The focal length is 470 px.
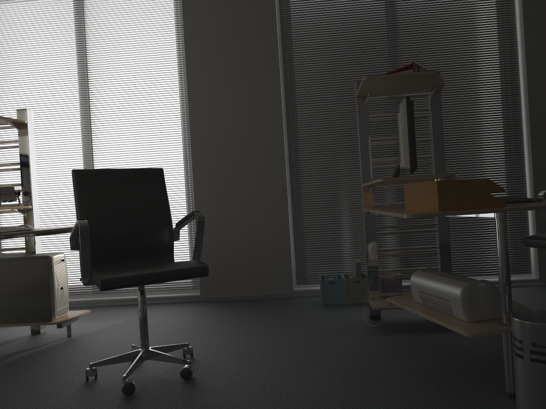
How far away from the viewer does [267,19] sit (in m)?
3.99

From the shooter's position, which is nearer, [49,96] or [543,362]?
[543,362]

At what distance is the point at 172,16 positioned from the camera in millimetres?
4243

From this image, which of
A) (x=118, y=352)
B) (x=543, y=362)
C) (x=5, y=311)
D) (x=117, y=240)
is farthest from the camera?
(x=5, y=311)

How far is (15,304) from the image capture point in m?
3.03

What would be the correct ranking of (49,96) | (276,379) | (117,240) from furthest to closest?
(49,96), (117,240), (276,379)

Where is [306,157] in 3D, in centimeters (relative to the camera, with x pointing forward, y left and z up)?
(404, -29, 40)

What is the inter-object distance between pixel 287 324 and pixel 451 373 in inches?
48.4

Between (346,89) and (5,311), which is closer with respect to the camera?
(5,311)

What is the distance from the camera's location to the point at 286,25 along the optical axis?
4052mm

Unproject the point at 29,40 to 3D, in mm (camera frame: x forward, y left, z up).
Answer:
(4344, 2236, 1506)

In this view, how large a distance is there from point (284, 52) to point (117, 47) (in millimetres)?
1475

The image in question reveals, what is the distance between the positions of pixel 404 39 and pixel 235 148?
5.54 feet

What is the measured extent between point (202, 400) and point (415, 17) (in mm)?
3456

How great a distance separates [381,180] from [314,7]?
7.80 feet

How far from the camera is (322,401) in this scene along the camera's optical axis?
74.1 inches

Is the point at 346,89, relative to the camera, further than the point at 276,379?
Yes

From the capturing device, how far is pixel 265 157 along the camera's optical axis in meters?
4.00

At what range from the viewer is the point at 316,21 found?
4039 millimetres

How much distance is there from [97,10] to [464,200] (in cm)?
373

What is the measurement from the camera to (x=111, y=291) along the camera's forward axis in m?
4.26

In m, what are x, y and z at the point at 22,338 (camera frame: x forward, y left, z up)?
(3.18, 1.69, -0.90)

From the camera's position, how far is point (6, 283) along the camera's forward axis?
3036mm
